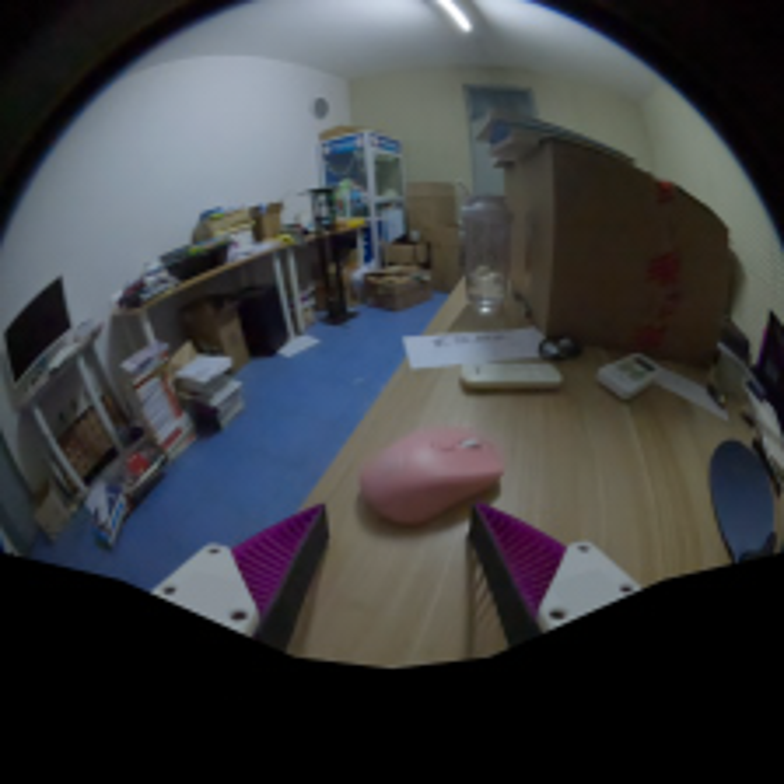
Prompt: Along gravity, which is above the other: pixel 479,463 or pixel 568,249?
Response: pixel 568,249

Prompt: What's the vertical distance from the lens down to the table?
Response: approximately 193 millimetres

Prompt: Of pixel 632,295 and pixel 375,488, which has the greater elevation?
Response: pixel 632,295

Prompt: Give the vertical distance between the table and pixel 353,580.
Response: approximately 0 millimetres

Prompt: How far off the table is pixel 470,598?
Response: approximately 0 millimetres

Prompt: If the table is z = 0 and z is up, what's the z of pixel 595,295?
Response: approximately 86 millimetres

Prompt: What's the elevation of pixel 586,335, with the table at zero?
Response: approximately 19 millimetres

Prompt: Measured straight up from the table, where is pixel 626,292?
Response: approximately 101 millimetres

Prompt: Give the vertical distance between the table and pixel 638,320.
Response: approximately 62 millimetres

